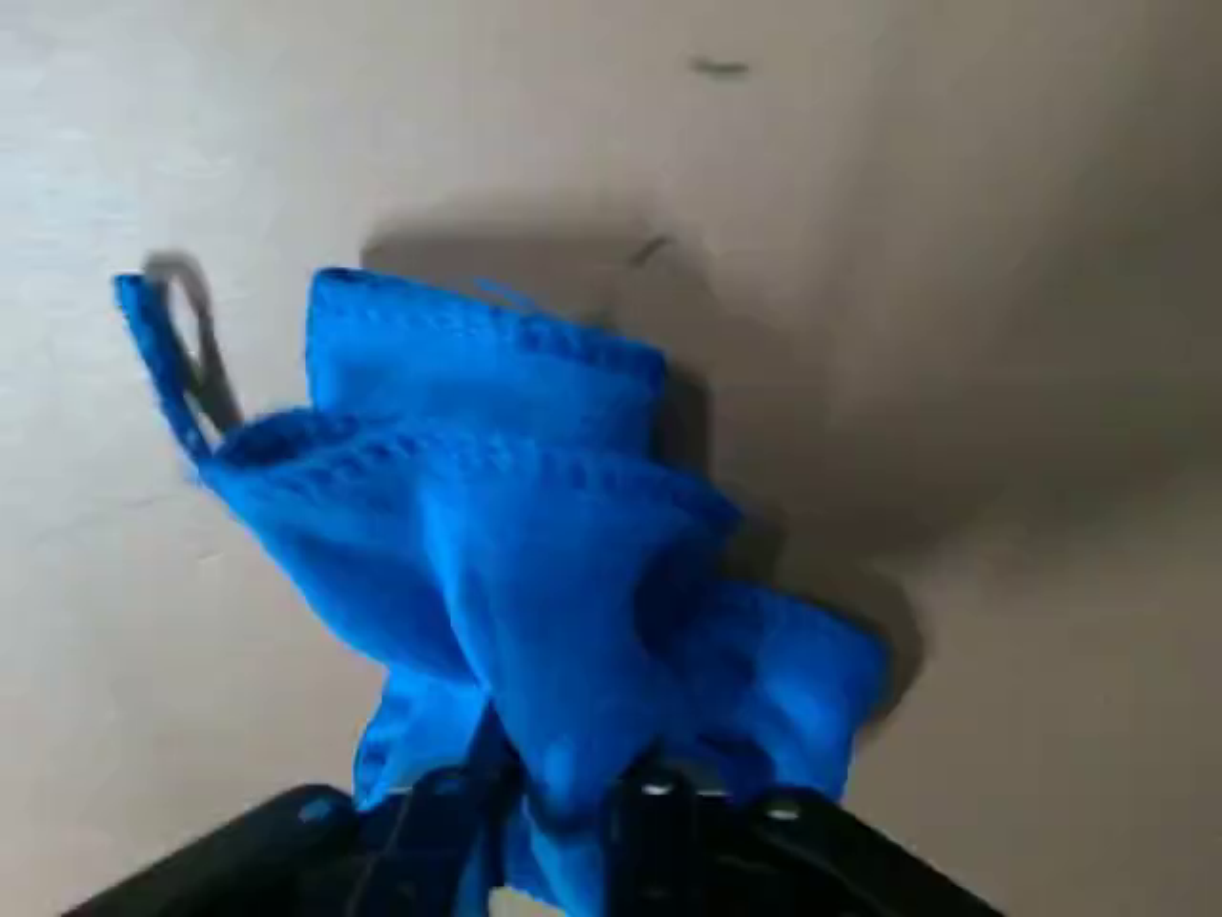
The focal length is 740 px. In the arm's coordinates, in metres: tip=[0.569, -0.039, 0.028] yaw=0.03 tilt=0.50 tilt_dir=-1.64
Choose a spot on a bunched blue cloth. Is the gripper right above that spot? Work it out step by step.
Bunched blue cloth: at (533, 553)
Where the gripper would land: (573, 720)
Gap right in the picture ~ -0.002 m
Gap up in the picture ~ 0.061 m
Picture right, in the arm's axes = (cos(yaw), sin(yaw)) = (cos(0.03), sin(0.03)) = (1.000, 0.030)
Picture up, in the arm's axes = (-sin(yaw), cos(yaw)) = (-0.030, 1.000)
Move = gap right * picture right + gap up * picture up = -0.002 * (1.000, 0.030) + 0.061 * (-0.030, 1.000) = (-0.004, 0.061) m
Target = tip + move = (0.569, -0.039) + (-0.004, 0.061) = (0.565, 0.022) m
Distance to move = sqrt((-0.004)**2 + 0.061**2) = 0.061 m
Lined up (within 0.02 m)? 0.061 >= 0.02, so no
